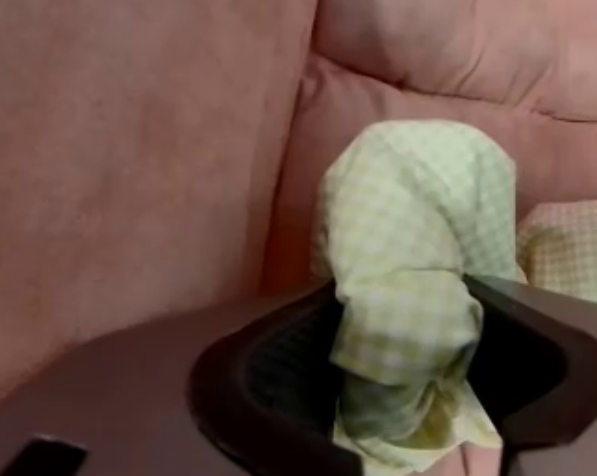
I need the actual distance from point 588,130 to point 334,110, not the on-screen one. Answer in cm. 26.7 centimetres
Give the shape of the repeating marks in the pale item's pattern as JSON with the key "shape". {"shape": "square"}
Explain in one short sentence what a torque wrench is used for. It tightens bolts or nuts to a set torque.
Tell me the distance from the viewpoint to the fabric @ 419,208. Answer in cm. 8.8 centimetres
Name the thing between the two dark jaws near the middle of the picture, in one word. Cloth
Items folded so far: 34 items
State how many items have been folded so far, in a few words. 34 items
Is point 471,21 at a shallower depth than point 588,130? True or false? True
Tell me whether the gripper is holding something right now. Yes, it is.
